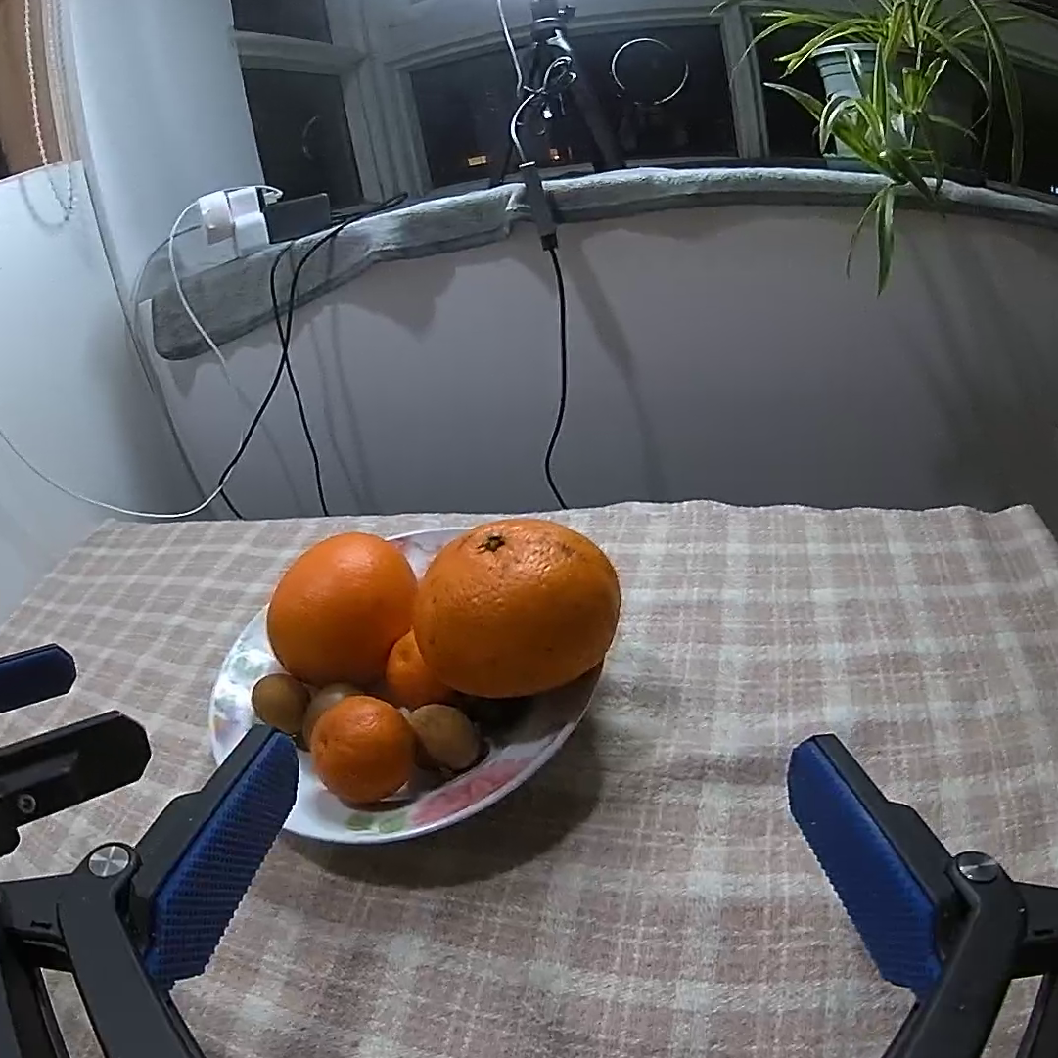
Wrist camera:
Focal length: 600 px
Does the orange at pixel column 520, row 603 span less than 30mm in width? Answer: No.
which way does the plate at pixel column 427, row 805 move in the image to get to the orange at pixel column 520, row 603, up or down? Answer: up
